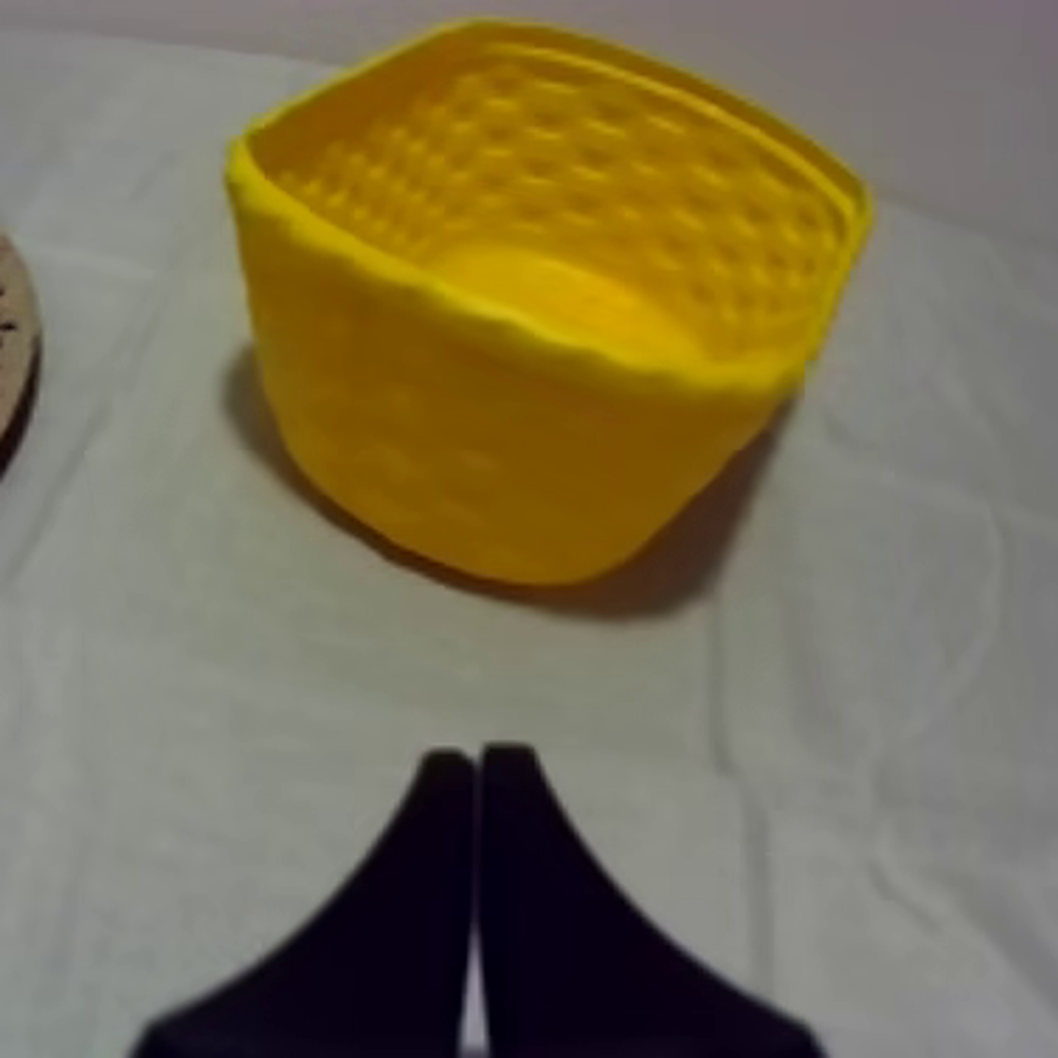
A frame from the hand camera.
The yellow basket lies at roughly 450 millimeters from the camera.
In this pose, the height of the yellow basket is 106 millimeters.
